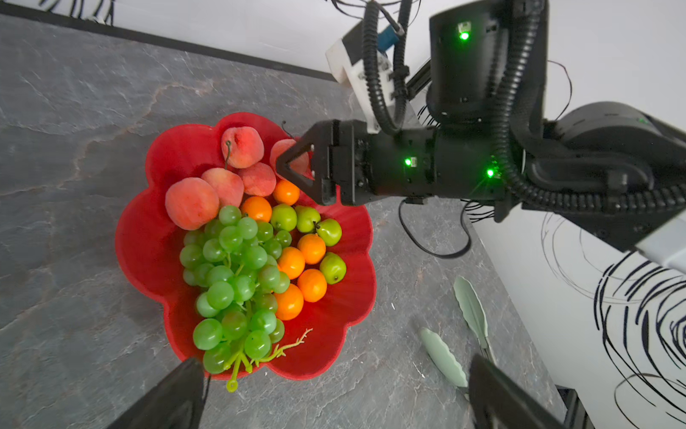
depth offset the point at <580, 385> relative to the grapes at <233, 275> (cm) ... 38.1
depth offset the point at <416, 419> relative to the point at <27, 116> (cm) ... 11.8
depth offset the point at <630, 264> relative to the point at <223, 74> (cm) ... 13.6
